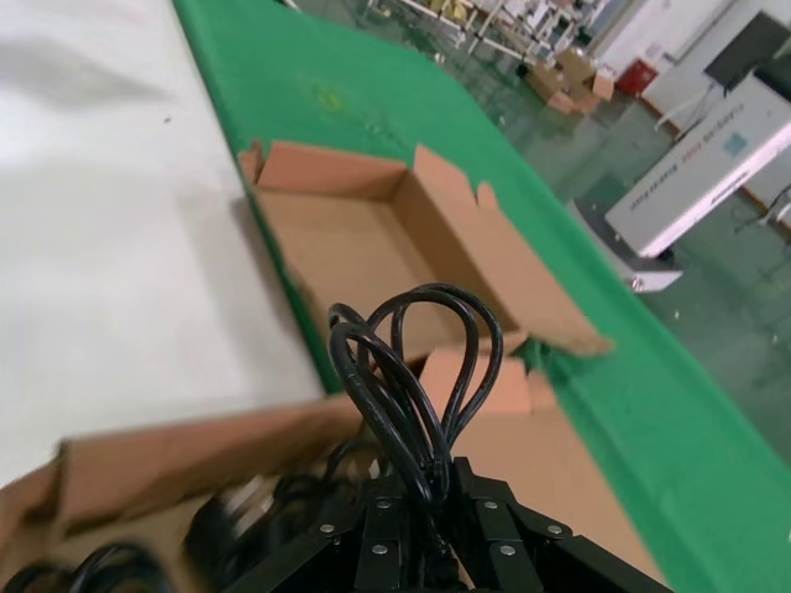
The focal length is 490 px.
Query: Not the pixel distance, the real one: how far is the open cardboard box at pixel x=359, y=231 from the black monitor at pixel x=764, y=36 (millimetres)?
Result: 6995
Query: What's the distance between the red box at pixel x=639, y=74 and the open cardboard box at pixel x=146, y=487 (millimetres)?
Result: 7333
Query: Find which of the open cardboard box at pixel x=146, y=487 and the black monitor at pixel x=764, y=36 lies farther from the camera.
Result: black monitor
